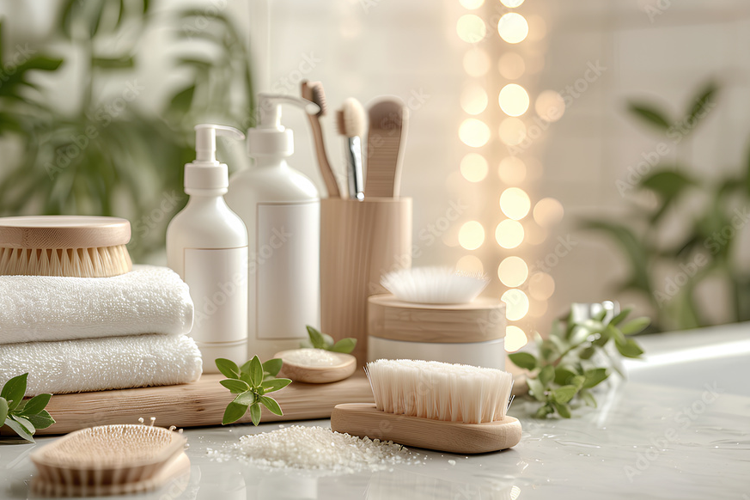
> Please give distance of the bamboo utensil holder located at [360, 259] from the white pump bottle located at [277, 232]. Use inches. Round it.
3 in
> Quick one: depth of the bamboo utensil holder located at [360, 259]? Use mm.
Close to 908 mm.
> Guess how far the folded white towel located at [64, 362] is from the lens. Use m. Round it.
That's 0.77 m.
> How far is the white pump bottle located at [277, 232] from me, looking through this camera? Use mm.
881 mm from the camera.
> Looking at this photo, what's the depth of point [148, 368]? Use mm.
Approximately 795 mm.
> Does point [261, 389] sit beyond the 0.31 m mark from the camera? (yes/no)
yes
